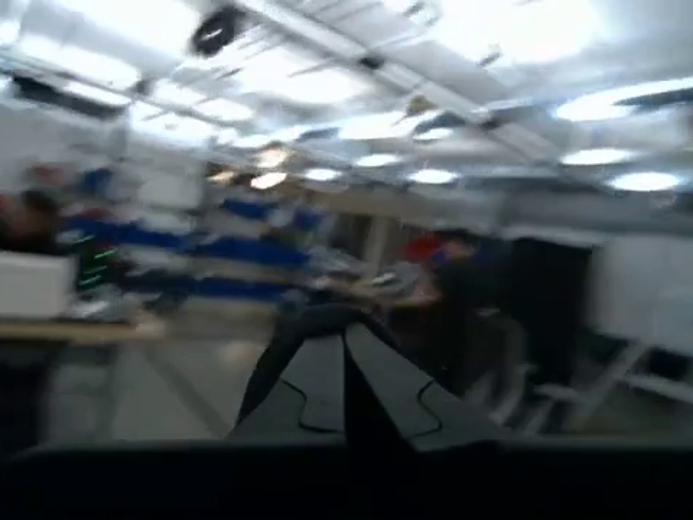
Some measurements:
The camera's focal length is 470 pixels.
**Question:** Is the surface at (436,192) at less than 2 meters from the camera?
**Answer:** No

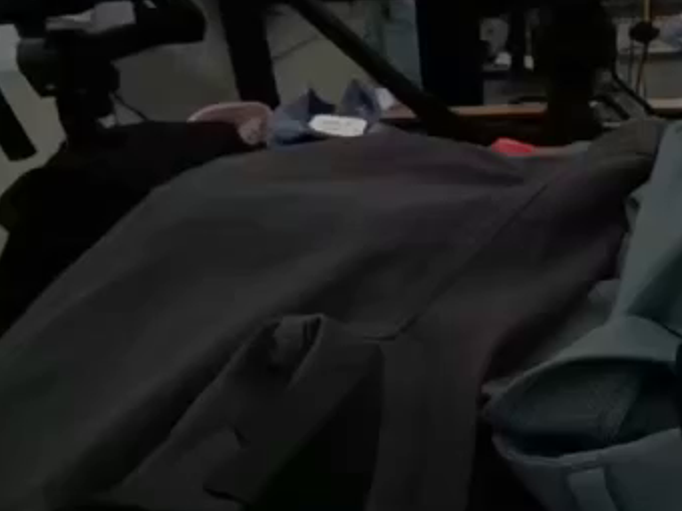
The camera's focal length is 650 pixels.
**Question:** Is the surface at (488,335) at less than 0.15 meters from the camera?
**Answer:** No

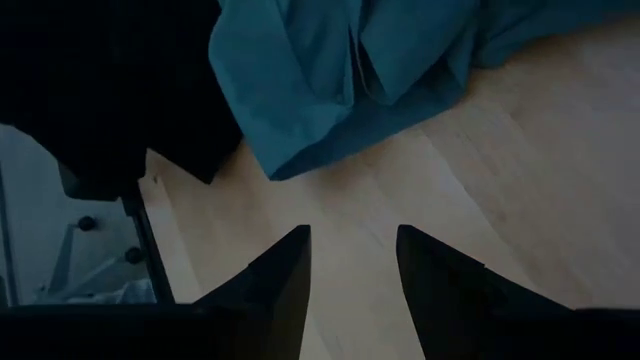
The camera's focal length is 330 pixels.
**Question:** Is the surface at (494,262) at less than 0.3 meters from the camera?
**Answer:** Yes

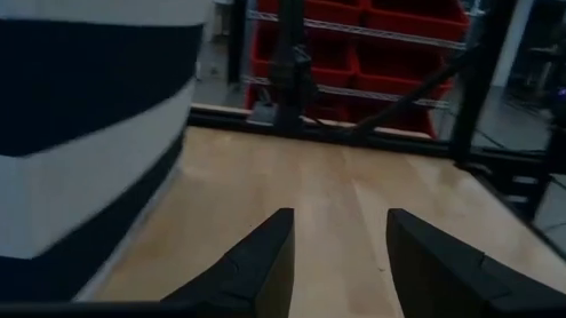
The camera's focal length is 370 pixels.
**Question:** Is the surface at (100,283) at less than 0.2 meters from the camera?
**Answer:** No

